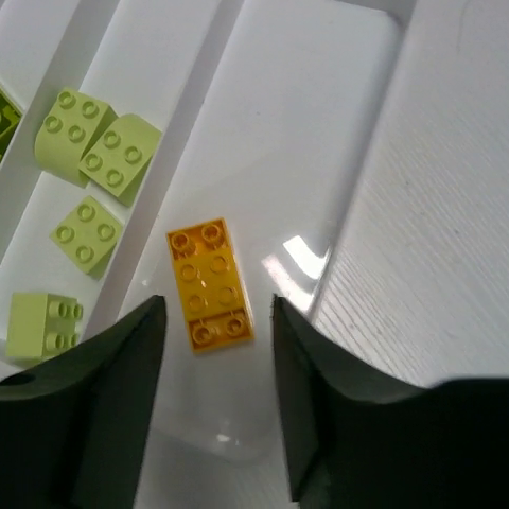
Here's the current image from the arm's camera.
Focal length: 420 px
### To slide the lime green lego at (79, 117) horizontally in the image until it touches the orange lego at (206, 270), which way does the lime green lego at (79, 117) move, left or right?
right

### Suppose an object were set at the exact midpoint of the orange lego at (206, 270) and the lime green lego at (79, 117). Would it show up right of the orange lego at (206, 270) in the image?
no

